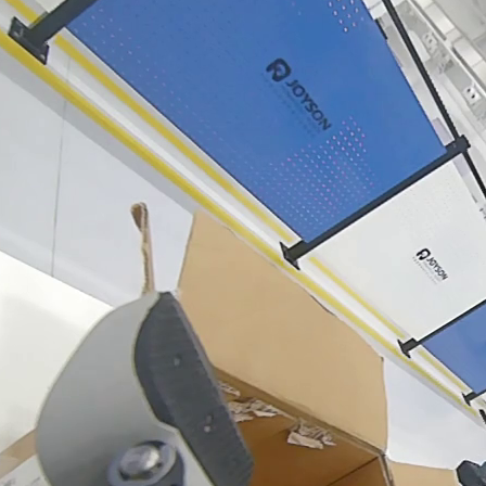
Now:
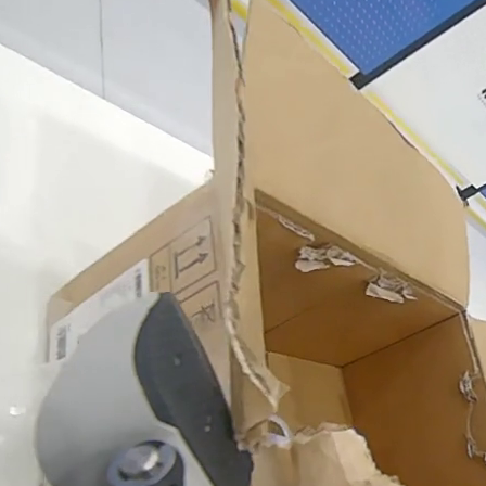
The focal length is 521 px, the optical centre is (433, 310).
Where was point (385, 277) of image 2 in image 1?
[305, 425]
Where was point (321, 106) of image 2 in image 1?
[247, 287]
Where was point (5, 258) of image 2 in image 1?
out of view
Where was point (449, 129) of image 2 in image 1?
[390, 287]
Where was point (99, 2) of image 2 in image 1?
[61, 185]
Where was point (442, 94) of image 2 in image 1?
[381, 257]
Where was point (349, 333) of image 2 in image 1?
[275, 480]
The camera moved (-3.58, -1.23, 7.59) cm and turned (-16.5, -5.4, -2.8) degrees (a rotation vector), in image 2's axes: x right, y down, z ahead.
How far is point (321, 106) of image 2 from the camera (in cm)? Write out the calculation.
Match in image 1: (247, 287)
Lens distortion: small
Corrected for the turn = (247, 287) rotated by (16.5, 5.4, 2.8) degrees = (297, 125)
Shift in x = 297 - 321 = -24 px
Pixels from centre = 297 - 433 = -136 px
Depth = (focal length · move right - pixels from centre · move ahead) / shift = (521 · (-3.58) - (-136) · 7.59) / (-24) = (-1865.18 - (-1032.24)) / (-24) = -832.94 / (-24) = 34.7 cm
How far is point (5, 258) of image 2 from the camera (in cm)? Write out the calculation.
Match in image 1: out of view, so can't triangulate
Depth by eye ≈ 31.3 cm
